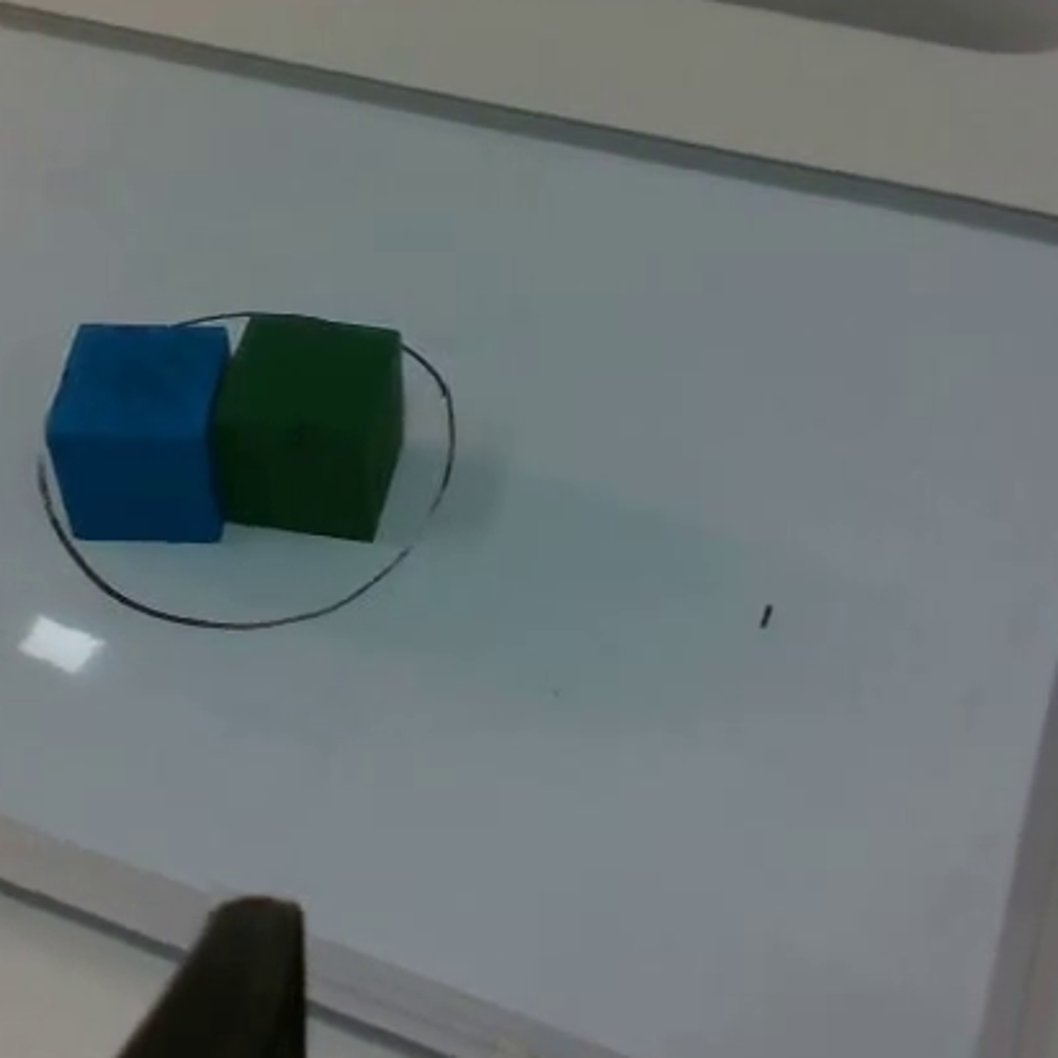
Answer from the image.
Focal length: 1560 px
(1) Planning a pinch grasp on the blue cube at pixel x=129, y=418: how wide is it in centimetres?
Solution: ~4.9 cm.
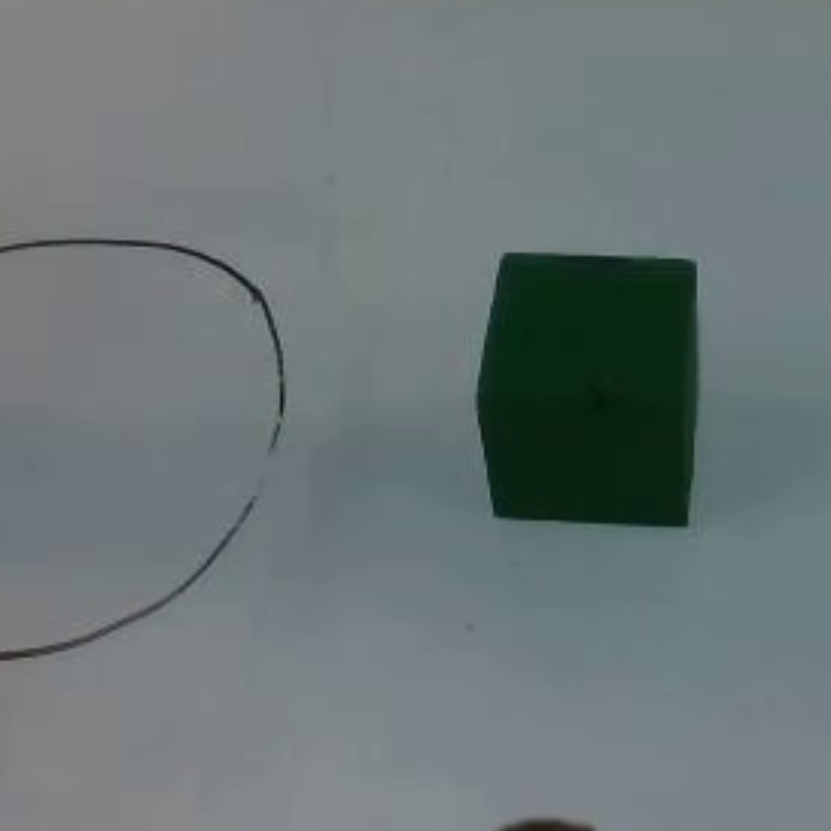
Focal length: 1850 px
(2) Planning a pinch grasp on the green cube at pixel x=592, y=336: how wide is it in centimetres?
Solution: ~5.0 cm.
